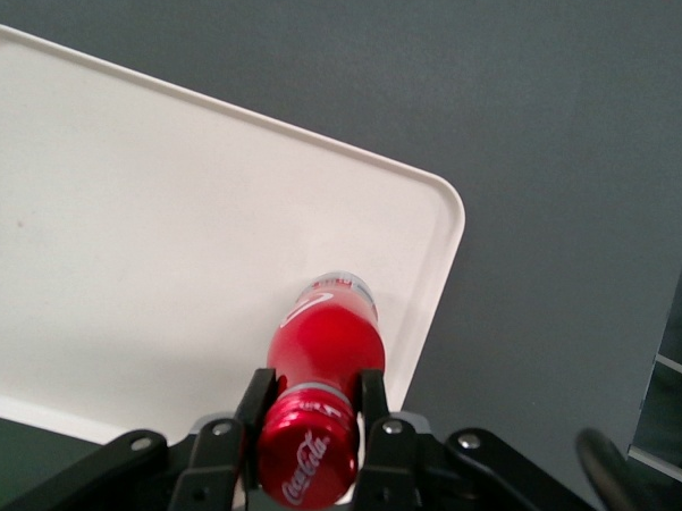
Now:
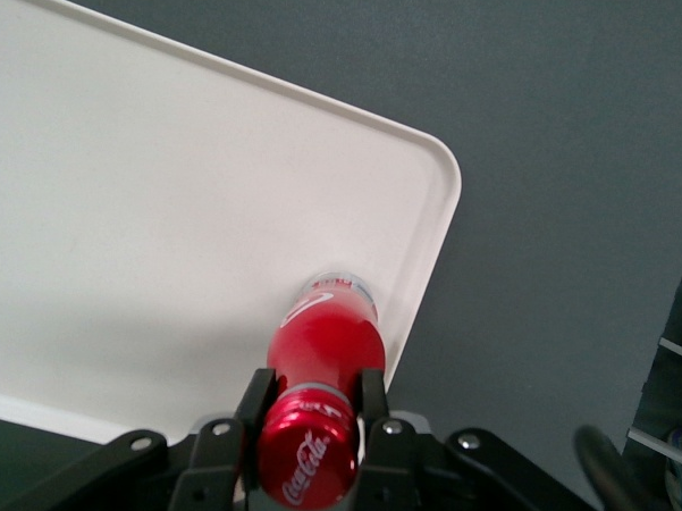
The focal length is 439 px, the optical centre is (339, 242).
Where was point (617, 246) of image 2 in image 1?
[611, 273]
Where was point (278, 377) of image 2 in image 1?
on the gripper
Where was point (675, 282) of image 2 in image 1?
[667, 305]
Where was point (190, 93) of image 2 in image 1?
[225, 141]
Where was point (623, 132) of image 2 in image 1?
[611, 169]
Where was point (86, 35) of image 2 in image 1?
[138, 94]
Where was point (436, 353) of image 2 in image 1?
[445, 372]
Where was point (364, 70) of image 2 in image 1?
[377, 120]
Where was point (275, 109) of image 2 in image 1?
[299, 154]
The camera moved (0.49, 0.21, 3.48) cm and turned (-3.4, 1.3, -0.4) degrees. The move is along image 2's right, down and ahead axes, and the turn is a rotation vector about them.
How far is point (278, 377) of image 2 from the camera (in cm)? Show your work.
In image 1: it moves with the camera, so can't triangulate
Depth by eye ≈ 14.6 cm
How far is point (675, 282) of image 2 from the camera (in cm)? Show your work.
In image 1: (667, 305)
Lens distortion: small
Without the rotation = (667, 305) rotated by (3.4, -1.3, 0.4) degrees = (649, 280)
Disparity in x = 649 - 675 = -26 px
Pixels from centre = 649 - 339 = 310 px
Depth = (focal length * move right - pixels from centre * move ahead) / disparity = (439 * 0.49 - 310 * 3.48) / (-26) = (215.11 - 1078.8) / (-26) = -863.69 / (-26) = 33.2 cm
